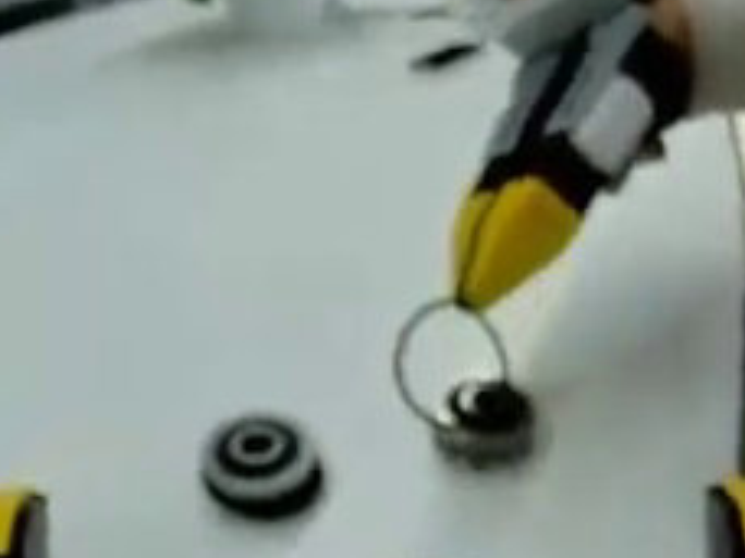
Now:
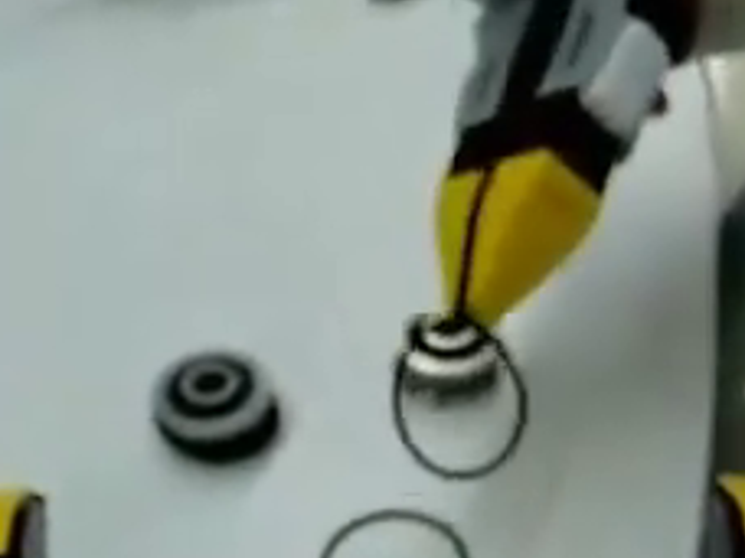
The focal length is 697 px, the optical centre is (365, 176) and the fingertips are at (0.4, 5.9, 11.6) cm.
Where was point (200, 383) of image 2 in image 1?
[248, 445]
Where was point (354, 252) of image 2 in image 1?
[394, 317]
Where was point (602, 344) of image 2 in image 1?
[630, 406]
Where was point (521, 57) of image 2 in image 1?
[539, 104]
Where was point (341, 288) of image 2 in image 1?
[381, 353]
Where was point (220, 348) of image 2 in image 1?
[267, 412]
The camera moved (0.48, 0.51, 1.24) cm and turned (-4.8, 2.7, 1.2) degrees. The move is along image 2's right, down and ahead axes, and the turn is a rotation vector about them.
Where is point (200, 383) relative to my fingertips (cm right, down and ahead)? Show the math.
In image 1: (248, 445)
Lens distortion: significant, but it mostly cancels in the depth
Corrected for the turn = (248, 445) rotated by (4.8, -2.7, -1.2) degrees = (223, 385)
Parallax in x = 223 − 200 = 23 px
Pixels from centre = 223 − 365 = -142 px
Depth = (focal length × move right − pixels from centre × move ahead) ÷ parallax = (697 × 0.48 − (-142) × 1.24) ÷ 23 = (334.56 − (-176.08)) ÷ 23 = 510.64 ÷ 23 = 22.2 cm
Right of the camera ≈ -5.5 cm
Down from the camera ≈ 6.9 cm
Offset = (right, down, depth) − fingertips = (-5.5, 6.9, 22.2) − (0.4, 5.9, 11.6) = (-5.9, 1.0, 10.6) cm
Between the fingers? no
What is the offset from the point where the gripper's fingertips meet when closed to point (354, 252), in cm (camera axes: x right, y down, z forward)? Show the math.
In image 1: (394, 317)
Lens distortion: small
Corrected for the turn = (394, 317) rotated by (4.8, -2.7, -1.2) degrees = (363, 257)
Parallax in x = 363 − 354 = 9 px, too small to triangulate
Depth ≈ 33.0 cm
Right of the camera = (x − centre x) × depth ÷ focal length = (354 − 365) × 33.0 ÷ 697 = -0.5 cm
Down from the camera = (y − centre y) × depth ÷ focal length = (252 − 176) × 33.0 ÷ 697 = 3.6 cm
Offset = (right, down, depth) − fingertips = (-0.5, 3.6, 33.0) − (0.4, 5.9, 11.6) = (-0.9, -2.3, 21.4) cm
Between the fingers? no
